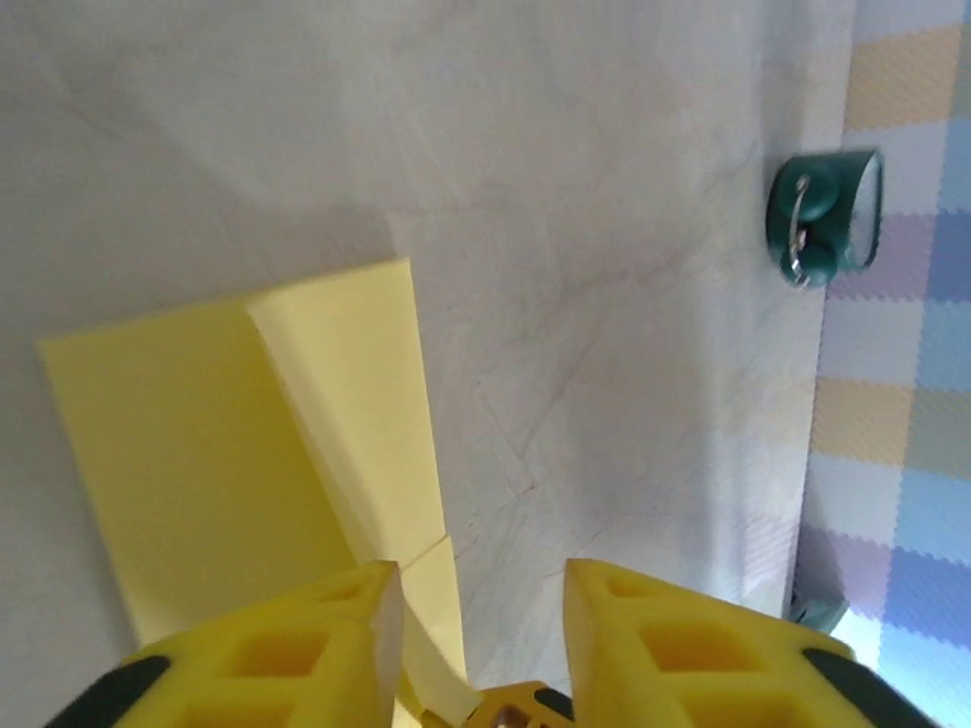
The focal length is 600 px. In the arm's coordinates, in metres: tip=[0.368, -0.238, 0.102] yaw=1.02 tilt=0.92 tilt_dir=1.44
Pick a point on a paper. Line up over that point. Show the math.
Paper: pixel (228, 455)
Going straight down, the gripper lands at: (226, 486)
Error right in the picture: about 0.001 m
Error up in the picture: about 0.008 m
Picture right, in the arm's axes = (cos(yaw), sin(yaw)) = (cos(1.02), sin(1.02)) = (0.523, 0.852)
Picture up, in the arm's axes = (-sin(yaw), cos(yaw)) = (-0.852, 0.523)
Move = error right * picture right + error up * picture up = 0.001 * (0.523, 0.852) + 0.008 * (-0.852, 0.523) = (-0.006, 0.005) m
Goal = tip + move = (0.368, -0.238) + (-0.006, 0.005) = (0.362, -0.233) m
Distance to move = sqrt((-0.006)^2 + 0.005^2) = 0.008 m
Lined up before moving (within 0.02 m)? 0.008 < 0.02, so yes
